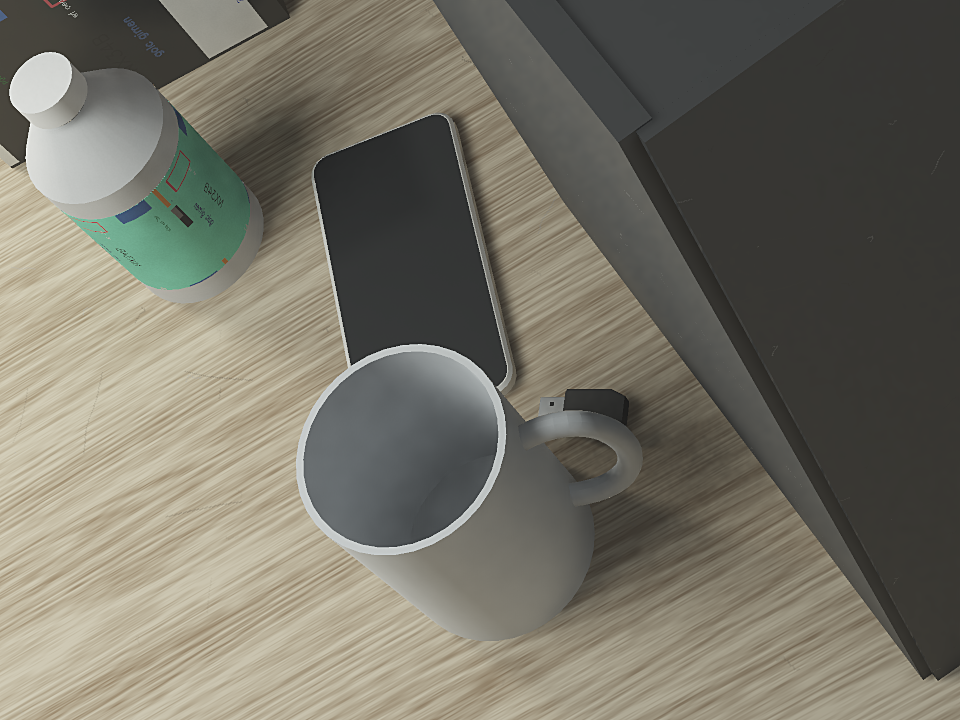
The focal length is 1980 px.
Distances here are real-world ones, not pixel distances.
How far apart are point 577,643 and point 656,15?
0.437 m

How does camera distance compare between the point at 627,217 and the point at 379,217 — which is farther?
the point at 379,217

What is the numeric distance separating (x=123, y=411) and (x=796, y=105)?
57.1cm

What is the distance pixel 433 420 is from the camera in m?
0.813

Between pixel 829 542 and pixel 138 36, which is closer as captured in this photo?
pixel 829 542

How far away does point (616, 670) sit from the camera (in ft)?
2.611

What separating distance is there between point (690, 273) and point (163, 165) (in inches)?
17.81

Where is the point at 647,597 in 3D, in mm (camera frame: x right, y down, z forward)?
(68, 96, 804)

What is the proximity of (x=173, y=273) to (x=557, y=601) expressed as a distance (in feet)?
0.814

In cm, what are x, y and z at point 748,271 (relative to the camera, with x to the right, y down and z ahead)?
(6.2, -2.0, 45.8)

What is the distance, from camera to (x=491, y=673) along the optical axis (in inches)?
32.04

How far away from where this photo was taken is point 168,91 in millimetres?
1004

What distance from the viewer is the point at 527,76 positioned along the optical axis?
1.741 ft

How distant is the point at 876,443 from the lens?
0.563 metres

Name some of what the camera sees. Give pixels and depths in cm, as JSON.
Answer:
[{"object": "phone", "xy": [410, 248], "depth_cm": 90.4}, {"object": "bottle", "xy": [136, 177], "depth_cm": 85.6}]

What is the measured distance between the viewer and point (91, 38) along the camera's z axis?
961 mm

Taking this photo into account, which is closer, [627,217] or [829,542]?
[627,217]

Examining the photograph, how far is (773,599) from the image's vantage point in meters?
0.785
